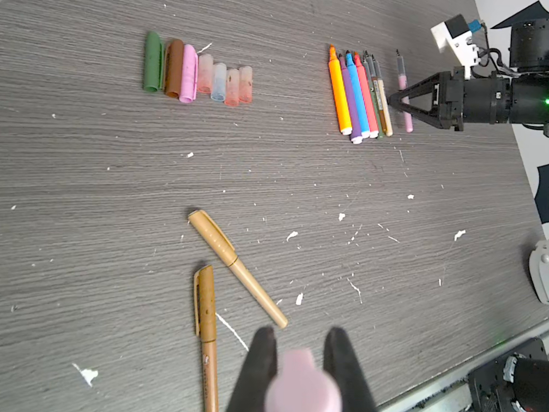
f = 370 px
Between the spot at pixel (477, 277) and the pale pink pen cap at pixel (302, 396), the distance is 586 millimetres.
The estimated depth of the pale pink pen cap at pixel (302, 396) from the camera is 71 millimetres.
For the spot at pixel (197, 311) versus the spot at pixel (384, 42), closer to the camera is the spot at pixel (197, 311).
